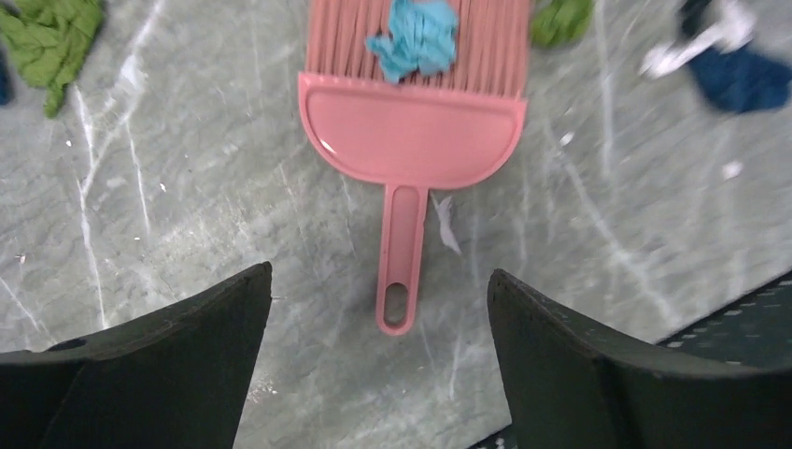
For alignment with the pink hand brush, the direction of travel is right.
The separation between the fingertips and the handle measures 2.7 inches.
Moving straight along its axis, the tool tip reaches the level of the pink hand brush after 3.7 inches.
